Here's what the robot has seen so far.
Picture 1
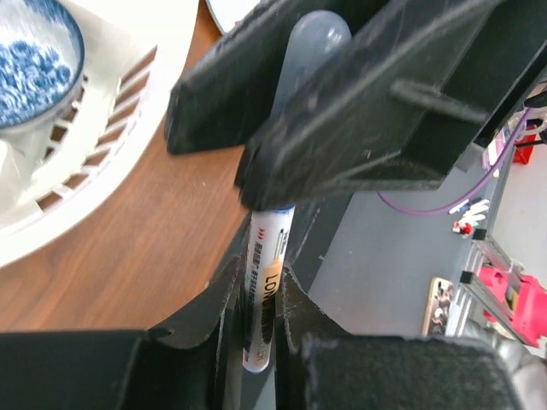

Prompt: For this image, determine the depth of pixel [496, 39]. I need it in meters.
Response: Roughly 0.085 metres

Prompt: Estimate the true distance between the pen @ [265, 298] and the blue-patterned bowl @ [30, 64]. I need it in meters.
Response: Roughly 0.289 metres

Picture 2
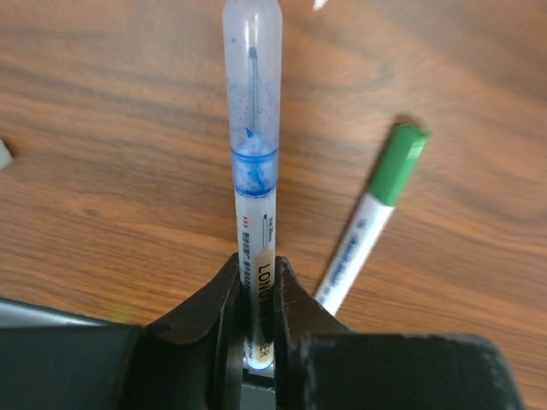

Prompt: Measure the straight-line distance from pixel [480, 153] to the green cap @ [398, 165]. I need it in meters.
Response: Roughly 0.036 metres

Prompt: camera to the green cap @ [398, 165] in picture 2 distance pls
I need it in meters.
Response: Roughly 0.127 metres

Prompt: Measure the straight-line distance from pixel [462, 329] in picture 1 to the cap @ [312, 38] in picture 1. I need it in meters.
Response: Roughly 0.860 metres

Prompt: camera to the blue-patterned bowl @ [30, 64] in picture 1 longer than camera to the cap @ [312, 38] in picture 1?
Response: Yes

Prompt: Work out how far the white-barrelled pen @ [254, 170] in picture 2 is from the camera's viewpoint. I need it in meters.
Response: Roughly 0.083 metres

